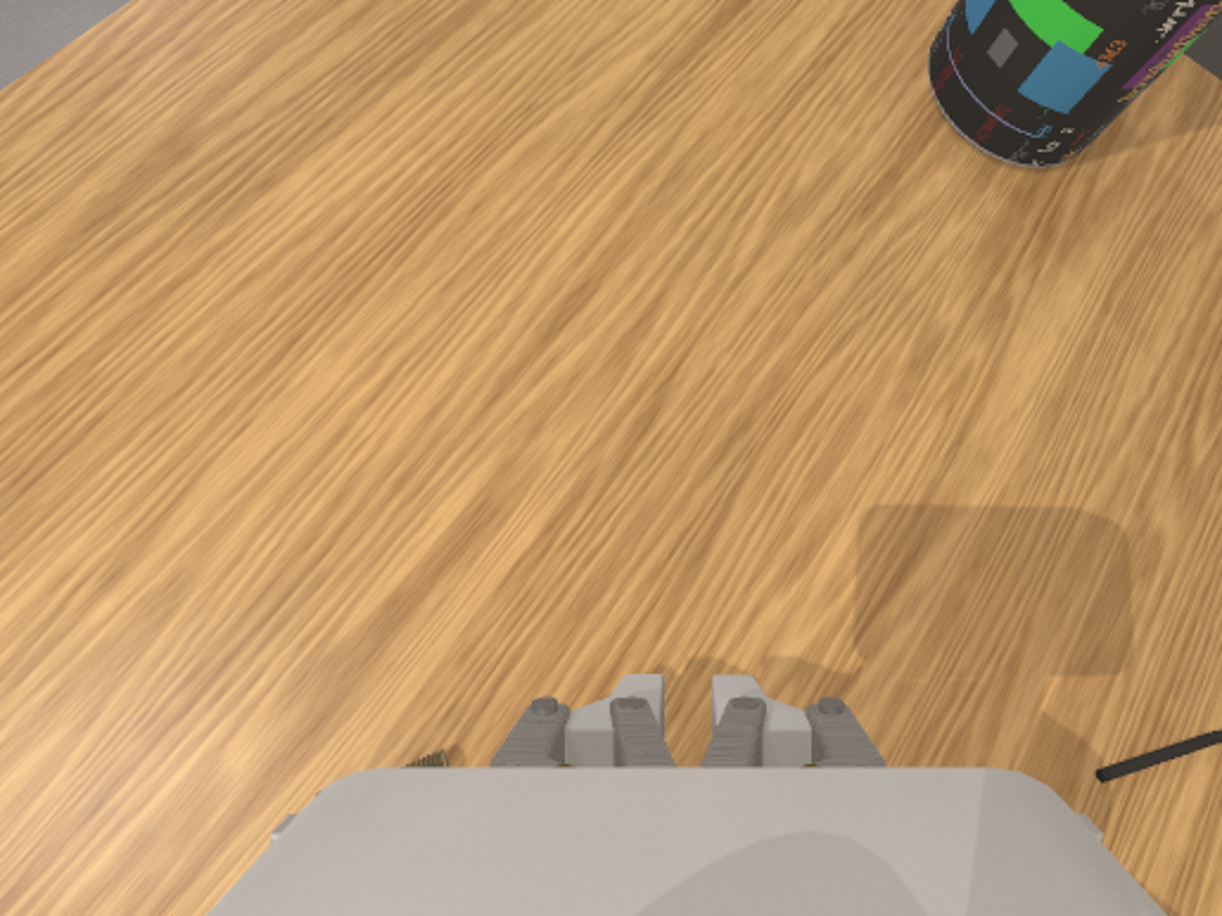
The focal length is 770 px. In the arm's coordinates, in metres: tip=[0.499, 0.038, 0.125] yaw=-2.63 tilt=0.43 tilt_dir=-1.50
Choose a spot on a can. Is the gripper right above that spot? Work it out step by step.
Can: at (1099, 3)
Spot straight below the gripper: (659, 706)
Gap right in the image ≈ 0.107 m
Gap up in the image ≈ 0.180 m
Image right, in the arm's axes = (cos(yaw), sin(yaw)) = (cos(-2.63), sin(-2.63)) = (-0.872, -0.490)
Image up, in the arm's axes = (-sin(yaw), cos(yaw)) = (0.490, -0.872)
Move = gap right × image right + gap up × image up = 0.107 × (-0.872, -0.490) + 0.180 × (0.490, -0.872) = (-0.005, -0.209) m
New position = tip + move = (0.499, 0.038) + (-0.005, -0.209) = (0.494, -0.171) m
Length of the move = √((-0.005)² + (-0.209)²) = 0.209 m
Lined up (within 0.02 m)? 0.209 ≥ 0.02, so no
